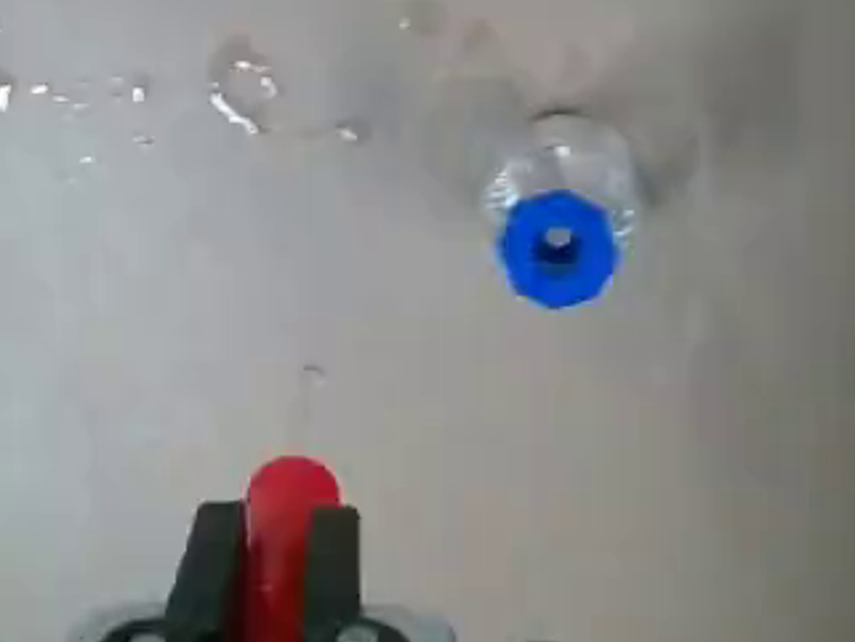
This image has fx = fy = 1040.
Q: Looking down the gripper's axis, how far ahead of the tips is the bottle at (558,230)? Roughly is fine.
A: roughly 18 centimetres
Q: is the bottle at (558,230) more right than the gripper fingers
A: yes
